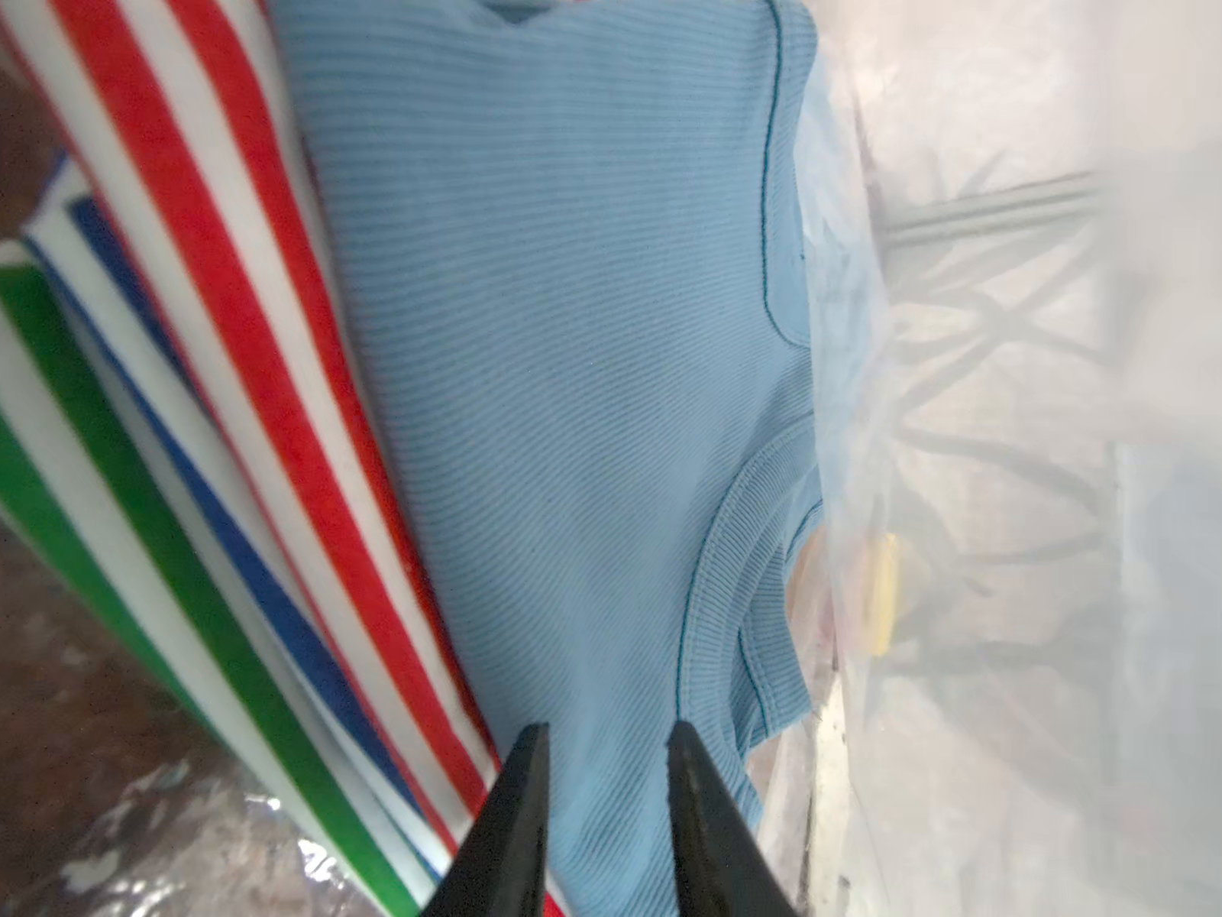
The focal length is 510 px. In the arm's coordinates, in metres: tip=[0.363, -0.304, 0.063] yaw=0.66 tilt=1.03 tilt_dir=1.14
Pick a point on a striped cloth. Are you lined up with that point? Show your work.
Striped cloth: pixel (6, 396)
Spot straight below the gripper: (540, 718)
Error right in the picture ≈ -0.067 m
Error up in the picture ≈ 0.059 m
Picture right, in the arm's axes = (cos(yaw), sin(yaw)) = (cos(0.66), sin(0.66)) = (0.790, 0.613)
Picture up, in the arm's axes = (-sin(yaw), cos(yaw)) = (-0.613, 0.790)
Move = error right × picture right + error up × picture up = -0.067 × (0.790, 0.613) + 0.059 × (-0.613, 0.790) = (-0.089, 0.006) m
New position = tip + move = (0.363, -0.304) + (-0.089, 0.006) = (0.274, -0.298) m
Length of the move = √((-0.089)² + 0.006²) = 0.089 m
Lined up (within 0.02 m)? 0.089 ≥ 0.02, so no
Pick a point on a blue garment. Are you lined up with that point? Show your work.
Blue garment: pixel (556, 157)
Spot straight below the gripper: (540, 718)
Error right in the picture ≈ -0.001 m
Error up in the picture ≈ 0.101 m
Picture right, in the arm's axes = (cos(yaw), sin(yaw)) = (cos(0.66), sin(0.66)) = (0.790, 0.613)
Picture up, in the arm's axes = (-sin(yaw), cos(yaw)) = (-0.613, 0.790)
Move = error right × picture right + error up × picture up = -0.001 × (0.790, 0.613) + 0.101 × (-0.613, 0.790) = (-0.063, 0.079) m
New position = tip + move = (0.363, -0.304) + (-0.063, 0.079) = (0.300, -0.225) m
Length of the move = √((-0.063)² + 0.079²) = 0.101 m
Lined up (within 0.02 m)? 0.101 ≥ 0.02, so no
